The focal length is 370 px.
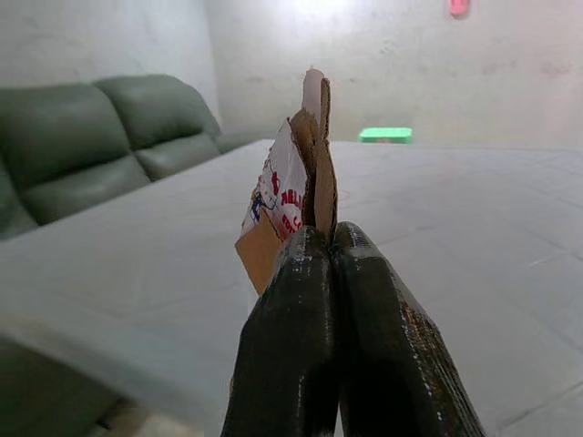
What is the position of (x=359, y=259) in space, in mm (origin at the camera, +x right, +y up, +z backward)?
(14, -9, -73)

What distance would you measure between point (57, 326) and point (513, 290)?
0.39 m

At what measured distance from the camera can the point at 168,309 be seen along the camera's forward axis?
32.7 cm

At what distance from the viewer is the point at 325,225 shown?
9.6 centimetres

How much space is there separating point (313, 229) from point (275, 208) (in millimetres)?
64

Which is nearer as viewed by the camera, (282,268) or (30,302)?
(282,268)

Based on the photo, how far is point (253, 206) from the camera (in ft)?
0.57

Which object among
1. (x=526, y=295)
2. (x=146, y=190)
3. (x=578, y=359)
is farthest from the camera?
(x=146, y=190)

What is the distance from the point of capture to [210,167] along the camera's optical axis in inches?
34.42

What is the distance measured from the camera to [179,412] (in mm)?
227

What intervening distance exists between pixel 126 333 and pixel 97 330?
0.03 m

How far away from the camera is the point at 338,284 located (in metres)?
0.07

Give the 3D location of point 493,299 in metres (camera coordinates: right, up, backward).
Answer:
(0.167, -0.071, -0.301)

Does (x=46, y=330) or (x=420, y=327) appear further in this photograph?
(x=46, y=330)

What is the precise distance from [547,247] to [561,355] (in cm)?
17.1

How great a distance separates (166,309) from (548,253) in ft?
1.22

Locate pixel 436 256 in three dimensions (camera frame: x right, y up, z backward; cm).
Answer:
(15.0, -4.4, -37.5)

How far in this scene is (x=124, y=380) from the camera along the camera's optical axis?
256 mm

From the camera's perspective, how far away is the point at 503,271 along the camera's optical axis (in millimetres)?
339

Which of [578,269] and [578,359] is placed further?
[578,269]

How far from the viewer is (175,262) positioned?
0.41m

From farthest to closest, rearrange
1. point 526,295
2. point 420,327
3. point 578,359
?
1. point 526,295
2. point 578,359
3. point 420,327
